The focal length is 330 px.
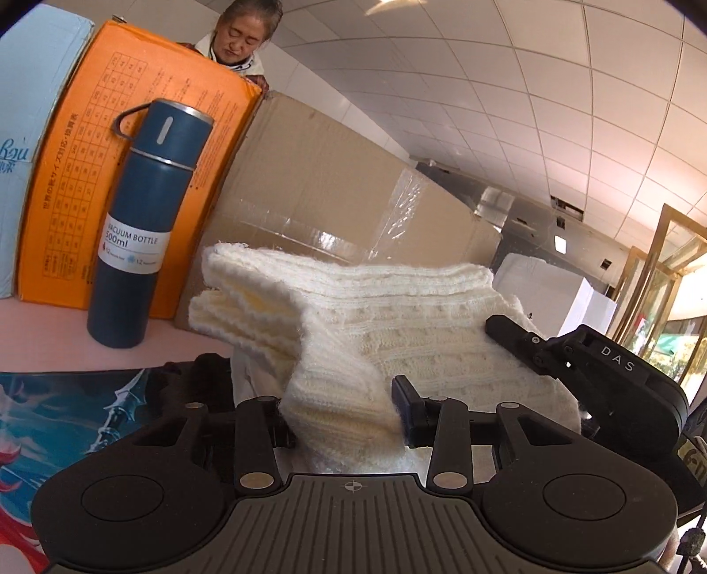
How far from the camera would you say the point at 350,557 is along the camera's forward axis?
0.135 feet

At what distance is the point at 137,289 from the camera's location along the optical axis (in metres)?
0.25

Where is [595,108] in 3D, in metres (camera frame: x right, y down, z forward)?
(1.900, -1.556, 1.745)

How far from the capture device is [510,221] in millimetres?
5172

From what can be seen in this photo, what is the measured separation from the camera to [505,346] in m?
0.17

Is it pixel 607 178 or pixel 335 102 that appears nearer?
pixel 607 178

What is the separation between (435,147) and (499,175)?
1.10 m

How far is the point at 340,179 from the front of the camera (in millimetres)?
347

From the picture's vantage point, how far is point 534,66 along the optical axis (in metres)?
1.76

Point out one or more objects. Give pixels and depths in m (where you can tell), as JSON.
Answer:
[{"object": "printed mat", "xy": [66, 419]}, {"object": "orange box", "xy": [132, 123], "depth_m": 0.222}, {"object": "pink table", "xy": [39, 330]}, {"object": "blue vacuum bottle", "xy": [137, 229], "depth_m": 0.224}, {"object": "cream knitted garment", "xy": [375, 335]}]

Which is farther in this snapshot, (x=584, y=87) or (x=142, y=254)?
(x=584, y=87)

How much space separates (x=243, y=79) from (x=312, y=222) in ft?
0.60

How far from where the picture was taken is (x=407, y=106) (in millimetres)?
3676

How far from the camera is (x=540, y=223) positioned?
4902mm

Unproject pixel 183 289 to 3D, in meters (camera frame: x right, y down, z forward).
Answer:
(-0.187, -0.016, 0.323)

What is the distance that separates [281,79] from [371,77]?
3.754ft

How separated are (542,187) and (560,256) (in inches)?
70.88
